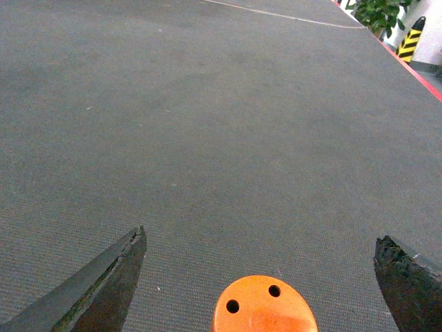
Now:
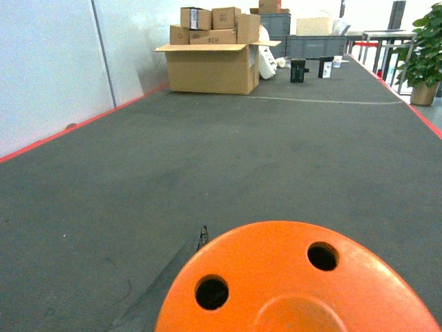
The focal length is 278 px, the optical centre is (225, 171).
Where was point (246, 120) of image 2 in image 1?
[176, 19]
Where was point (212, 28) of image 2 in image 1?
out of view
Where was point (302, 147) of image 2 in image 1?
[247, 59]
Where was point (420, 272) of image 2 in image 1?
[413, 244]
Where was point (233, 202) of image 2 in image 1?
[131, 123]
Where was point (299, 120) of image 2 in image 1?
[246, 29]
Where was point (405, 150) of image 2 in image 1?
[371, 77]
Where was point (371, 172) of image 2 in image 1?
[334, 98]
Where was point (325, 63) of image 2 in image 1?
out of view
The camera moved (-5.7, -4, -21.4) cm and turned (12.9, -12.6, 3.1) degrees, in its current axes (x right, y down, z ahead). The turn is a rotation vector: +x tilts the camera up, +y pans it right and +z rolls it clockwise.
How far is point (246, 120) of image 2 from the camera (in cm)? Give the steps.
Match in image 1: (176, 19)
Lens distortion: small
With the camera's turn undone = (176, 19) rotated by (-12.9, 12.6, -3.1) degrees = (234, 95)
Disparity in y = 95 − 120 = -25 px
Pixels from centre = 95 − 171 = -76 px
Depth = (focal length × move down − pixels from centre × move ahead) / disparity = (278 × (-4) − (-76) × (-21.4)) / (-25) = (-1112 − 1626.4) / (-25) = -2738.4 / (-25) = 109.5 cm
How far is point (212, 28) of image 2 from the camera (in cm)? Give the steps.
Match in image 1: out of view, so can't triangulate
Estimated depth ≈ 145.4 cm
